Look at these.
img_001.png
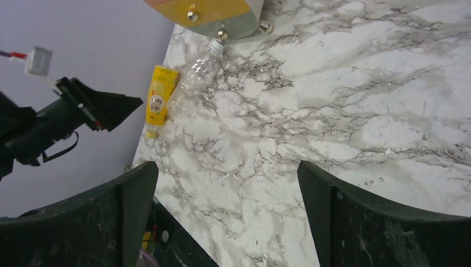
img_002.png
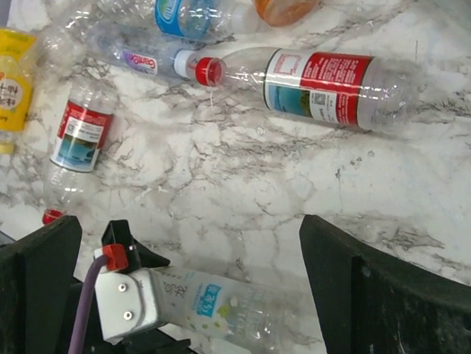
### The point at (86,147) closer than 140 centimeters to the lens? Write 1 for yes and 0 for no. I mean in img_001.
1

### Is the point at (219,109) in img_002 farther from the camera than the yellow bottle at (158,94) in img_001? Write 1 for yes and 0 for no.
0

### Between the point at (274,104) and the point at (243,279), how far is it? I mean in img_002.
approx. 19.9 centimeters

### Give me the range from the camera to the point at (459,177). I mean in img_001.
approx. 25.8 centimeters

